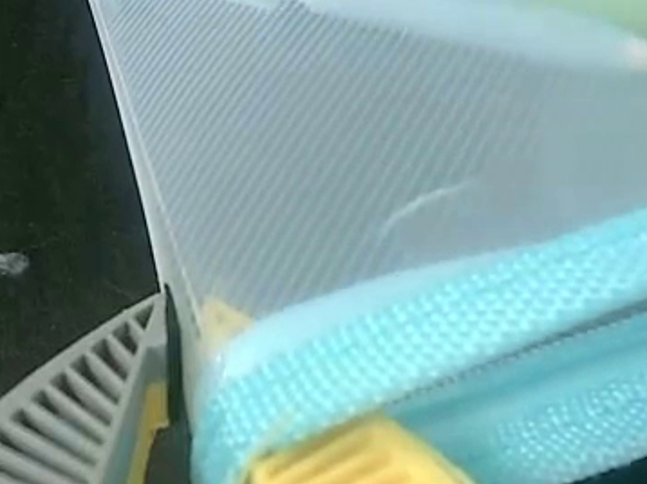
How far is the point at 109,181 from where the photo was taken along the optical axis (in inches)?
11.45

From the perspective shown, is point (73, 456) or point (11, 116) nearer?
point (73, 456)

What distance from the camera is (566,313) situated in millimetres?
104

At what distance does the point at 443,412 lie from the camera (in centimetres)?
11.8

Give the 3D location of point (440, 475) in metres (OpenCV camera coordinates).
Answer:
(0.014, 0.027, 0.097)

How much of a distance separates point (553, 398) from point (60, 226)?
21.8 centimetres

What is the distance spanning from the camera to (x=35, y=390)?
0.357ft

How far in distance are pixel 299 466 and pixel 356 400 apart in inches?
0.43

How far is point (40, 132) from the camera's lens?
294mm

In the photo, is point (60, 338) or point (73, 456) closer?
point (73, 456)

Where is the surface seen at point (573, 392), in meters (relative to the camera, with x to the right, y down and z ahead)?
(0.036, 0.022, 0.121)

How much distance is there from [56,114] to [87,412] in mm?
208

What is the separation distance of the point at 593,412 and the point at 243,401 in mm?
53

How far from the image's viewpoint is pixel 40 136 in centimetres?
29.4

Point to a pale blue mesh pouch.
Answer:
(429, 145)

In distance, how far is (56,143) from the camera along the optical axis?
0.29 m

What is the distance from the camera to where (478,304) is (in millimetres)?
104
